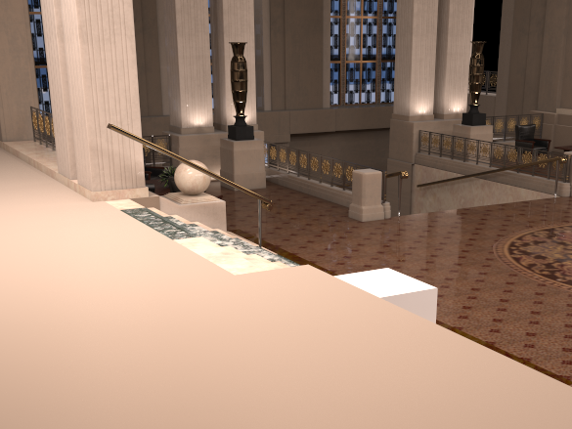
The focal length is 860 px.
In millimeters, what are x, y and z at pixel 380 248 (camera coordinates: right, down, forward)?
(1407, 506, 12804)

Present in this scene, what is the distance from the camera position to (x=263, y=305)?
6.94 meters

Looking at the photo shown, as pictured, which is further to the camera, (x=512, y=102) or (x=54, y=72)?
(x=512, y=102)

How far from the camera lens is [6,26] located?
630 inches

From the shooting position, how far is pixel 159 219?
10216 mm

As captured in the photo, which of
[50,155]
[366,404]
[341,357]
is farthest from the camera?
[50,155]

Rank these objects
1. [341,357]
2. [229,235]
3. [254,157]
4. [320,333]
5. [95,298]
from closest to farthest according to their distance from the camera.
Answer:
[341,357]
[320,333]
[95,298]
[229,235]
[254,157]

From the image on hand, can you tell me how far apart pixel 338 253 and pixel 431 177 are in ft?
27.9

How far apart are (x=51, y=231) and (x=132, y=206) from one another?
1513 millimetres

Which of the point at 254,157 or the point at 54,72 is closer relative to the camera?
the point at 54,72

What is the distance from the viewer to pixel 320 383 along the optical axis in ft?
17.5

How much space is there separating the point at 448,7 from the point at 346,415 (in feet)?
58.2

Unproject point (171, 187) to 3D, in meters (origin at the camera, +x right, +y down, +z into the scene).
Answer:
(-1.79, -0.41, 13.92)

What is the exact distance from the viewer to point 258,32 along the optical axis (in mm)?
26704

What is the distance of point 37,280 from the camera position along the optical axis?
7.70 m

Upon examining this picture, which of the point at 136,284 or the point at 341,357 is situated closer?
the point at 341,357

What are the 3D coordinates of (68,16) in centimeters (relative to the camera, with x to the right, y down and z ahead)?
(-263, -237, 1116)

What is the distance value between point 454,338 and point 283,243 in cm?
715

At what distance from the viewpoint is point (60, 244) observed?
355 inches

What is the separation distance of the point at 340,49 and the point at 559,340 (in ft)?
67.8

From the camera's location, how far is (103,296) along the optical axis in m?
7.22

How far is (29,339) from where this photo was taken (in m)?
6.20

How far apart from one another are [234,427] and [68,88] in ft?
25.7
